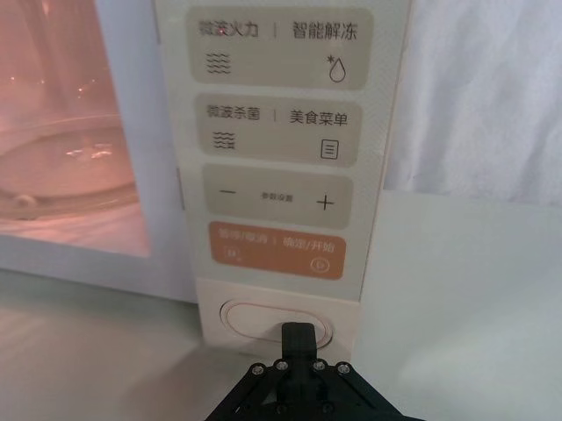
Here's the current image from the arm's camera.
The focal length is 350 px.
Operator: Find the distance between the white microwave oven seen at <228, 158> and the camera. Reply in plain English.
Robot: In this image, the depth of the white microwave oven seen at <228, 158> is roughly 12.8 cm.
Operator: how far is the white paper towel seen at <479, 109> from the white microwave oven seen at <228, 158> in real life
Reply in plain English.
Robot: The Euclidean distance from the white microwave oven seen at <228, 158> to the white paper towel seen at <479, 109> measures 36.7 cm.
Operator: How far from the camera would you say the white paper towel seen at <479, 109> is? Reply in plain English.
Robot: From the lens, the white paper towel seen at <479, 109> is about 38.6 cm away.
